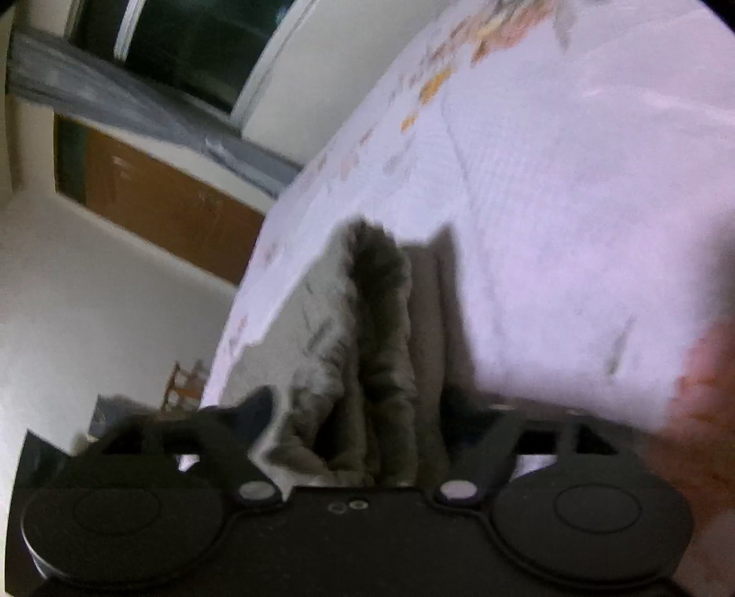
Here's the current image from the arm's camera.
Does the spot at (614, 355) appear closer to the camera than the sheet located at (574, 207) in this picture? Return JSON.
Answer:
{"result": true}
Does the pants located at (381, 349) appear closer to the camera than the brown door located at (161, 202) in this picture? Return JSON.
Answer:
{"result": true}
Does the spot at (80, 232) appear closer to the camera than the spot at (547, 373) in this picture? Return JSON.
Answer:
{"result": false}
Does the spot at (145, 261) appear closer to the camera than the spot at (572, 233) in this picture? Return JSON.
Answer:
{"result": false}
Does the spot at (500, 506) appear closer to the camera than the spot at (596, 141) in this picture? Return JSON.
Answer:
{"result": true}
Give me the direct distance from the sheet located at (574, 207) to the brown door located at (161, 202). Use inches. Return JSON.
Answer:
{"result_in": 95.8}
